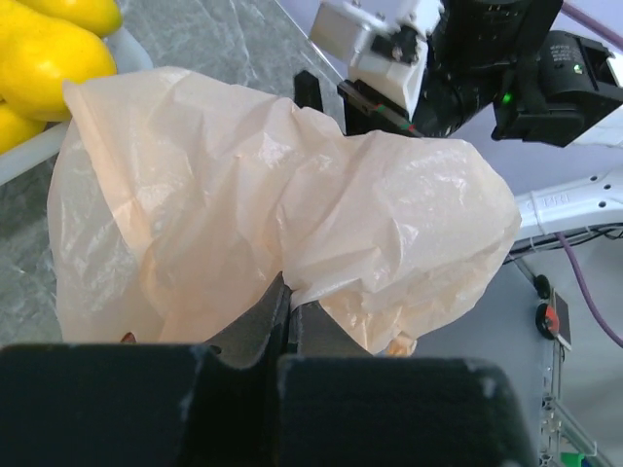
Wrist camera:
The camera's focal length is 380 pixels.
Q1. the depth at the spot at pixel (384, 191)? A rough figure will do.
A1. Around 0.15 metres

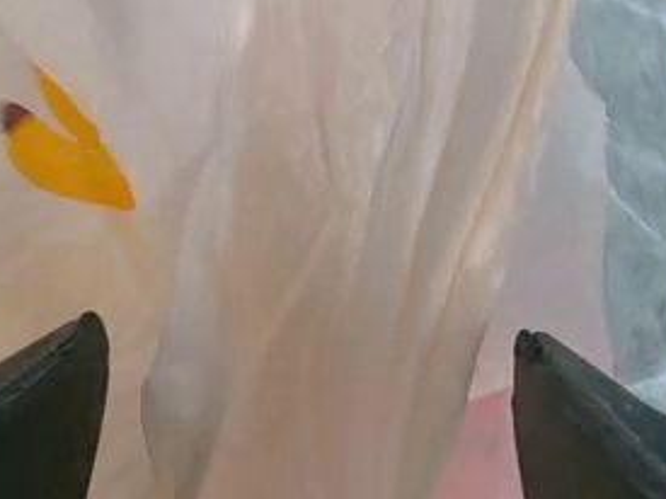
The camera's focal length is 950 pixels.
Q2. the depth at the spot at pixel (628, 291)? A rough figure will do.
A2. Around 0.31 metres

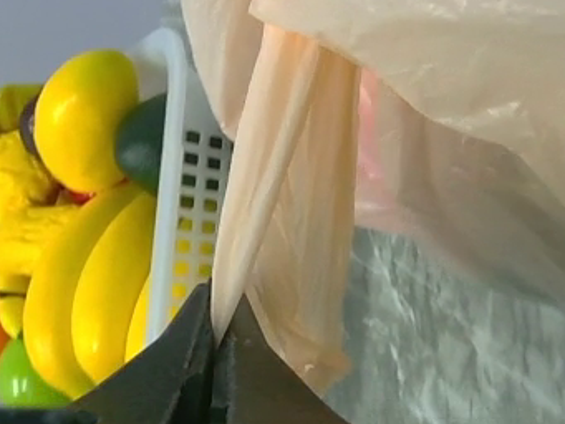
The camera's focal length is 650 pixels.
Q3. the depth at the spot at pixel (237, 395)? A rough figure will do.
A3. Around 0.08 metres

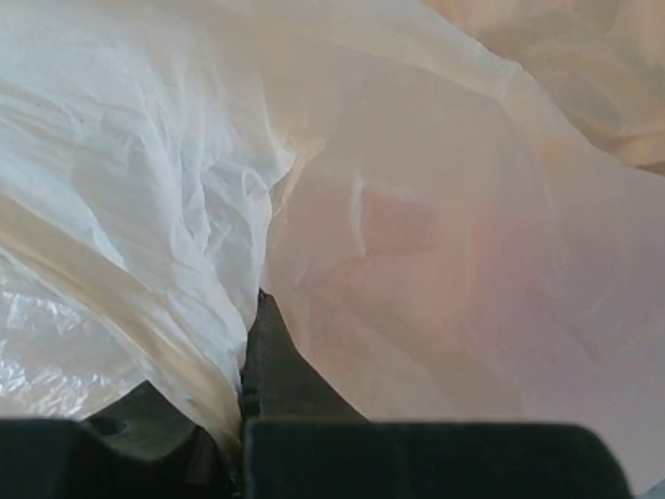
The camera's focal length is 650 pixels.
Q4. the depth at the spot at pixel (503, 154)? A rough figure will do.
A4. Around 0.18 metres

